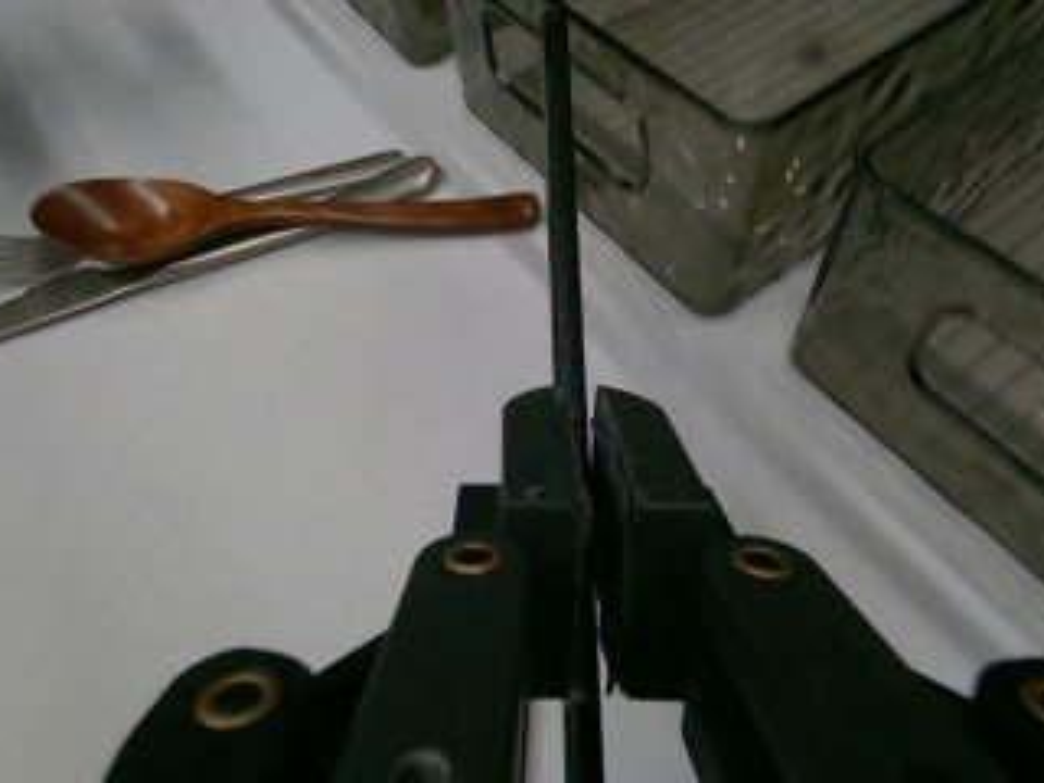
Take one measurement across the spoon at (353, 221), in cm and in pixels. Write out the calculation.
Physical size ≈ 18.0 cm
Endpoints: (34, 221), (533, 221)
Apparent size = 533 − 34 = 499 px
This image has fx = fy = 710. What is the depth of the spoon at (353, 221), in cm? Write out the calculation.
Distance = focal length × physical size / apparent size = 710 × 18.0 / 499 = 25.6 cm
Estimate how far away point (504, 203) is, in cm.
25.5
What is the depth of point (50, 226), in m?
0.253
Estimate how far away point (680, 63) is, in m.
0.295
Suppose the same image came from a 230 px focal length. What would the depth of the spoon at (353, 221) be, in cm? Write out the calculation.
Distance = focal length × physical size / apparent size = 230 × 18.0 / 499 = 8.3 cm
